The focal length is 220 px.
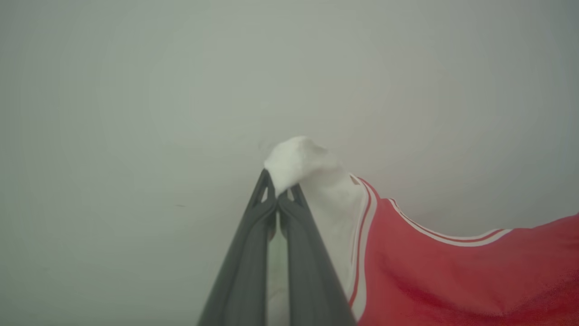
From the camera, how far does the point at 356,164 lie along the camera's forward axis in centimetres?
29.4

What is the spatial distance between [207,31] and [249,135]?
120 mm

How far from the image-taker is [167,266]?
33.1 cm

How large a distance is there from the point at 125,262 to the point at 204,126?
253 millimetres

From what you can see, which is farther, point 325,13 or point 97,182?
point 97,182

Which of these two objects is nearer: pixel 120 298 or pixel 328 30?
pixel 328 30

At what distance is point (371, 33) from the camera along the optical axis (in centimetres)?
24.3

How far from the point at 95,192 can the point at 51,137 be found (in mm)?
83

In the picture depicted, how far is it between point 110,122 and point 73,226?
17.3cm

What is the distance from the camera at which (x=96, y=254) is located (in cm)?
31.6

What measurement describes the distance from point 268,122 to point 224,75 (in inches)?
2.81

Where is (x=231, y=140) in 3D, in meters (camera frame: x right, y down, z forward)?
(-0.069, -0.020, 0.270)

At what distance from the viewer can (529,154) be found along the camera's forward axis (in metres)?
0.313

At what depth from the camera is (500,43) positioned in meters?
0.260

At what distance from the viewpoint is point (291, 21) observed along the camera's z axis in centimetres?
23.2

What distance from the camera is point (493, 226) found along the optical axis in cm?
35.5

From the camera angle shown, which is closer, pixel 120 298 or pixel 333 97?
pixel 333 97

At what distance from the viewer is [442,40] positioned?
251 millimetres

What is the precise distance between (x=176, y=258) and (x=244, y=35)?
32.2cm

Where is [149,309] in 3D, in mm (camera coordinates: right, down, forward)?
(-234, 260, 363)

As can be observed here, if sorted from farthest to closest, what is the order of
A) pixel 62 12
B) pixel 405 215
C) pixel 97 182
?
pixel 405 215 > pixel 97 182 > pixel 62 12

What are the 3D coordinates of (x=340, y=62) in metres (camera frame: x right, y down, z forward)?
(0.060, -0.107, 0.251)

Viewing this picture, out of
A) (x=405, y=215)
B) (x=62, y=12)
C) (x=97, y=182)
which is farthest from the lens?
(x=405, y=215)
